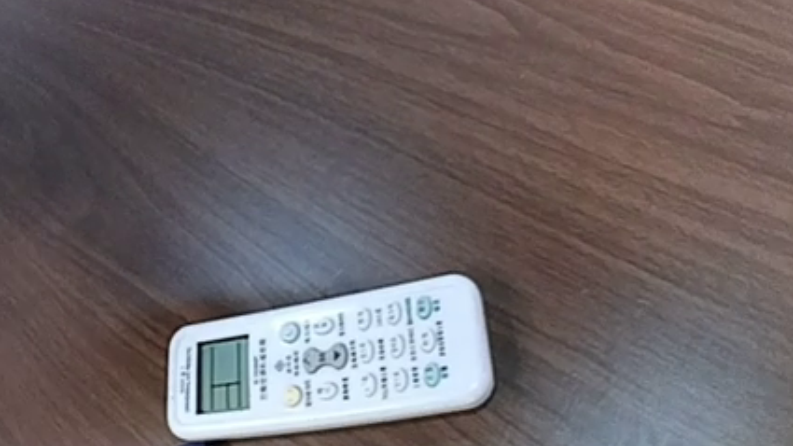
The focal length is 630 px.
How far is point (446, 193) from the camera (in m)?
0.269
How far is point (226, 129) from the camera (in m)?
0.329
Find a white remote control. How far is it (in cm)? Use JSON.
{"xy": [400, 351], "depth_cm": 22.1}
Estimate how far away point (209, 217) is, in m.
0.306
